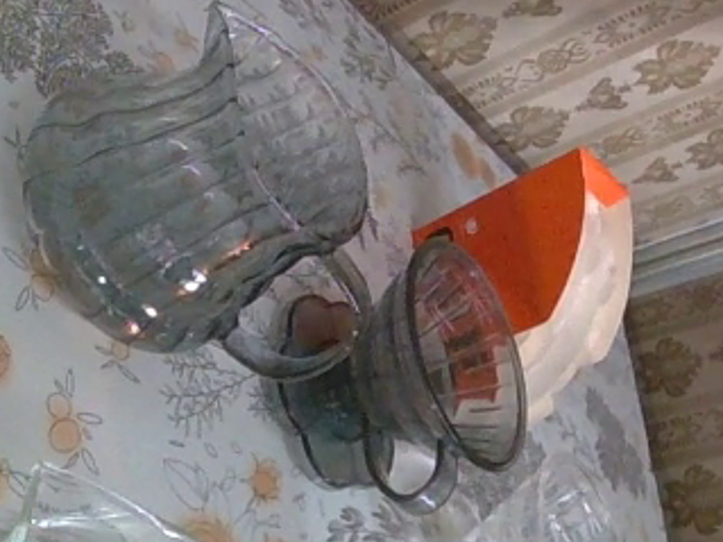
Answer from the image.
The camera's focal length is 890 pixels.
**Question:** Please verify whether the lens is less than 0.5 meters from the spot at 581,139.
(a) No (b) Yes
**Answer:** a

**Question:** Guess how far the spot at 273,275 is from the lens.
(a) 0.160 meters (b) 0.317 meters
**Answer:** b

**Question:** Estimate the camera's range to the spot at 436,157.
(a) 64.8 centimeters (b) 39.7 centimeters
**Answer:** a

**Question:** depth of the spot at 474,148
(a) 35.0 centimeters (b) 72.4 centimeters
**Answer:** b

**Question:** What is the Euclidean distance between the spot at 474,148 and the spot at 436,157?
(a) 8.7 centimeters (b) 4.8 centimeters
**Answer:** a

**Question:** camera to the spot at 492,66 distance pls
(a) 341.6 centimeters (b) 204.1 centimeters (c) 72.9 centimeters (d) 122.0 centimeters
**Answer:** c

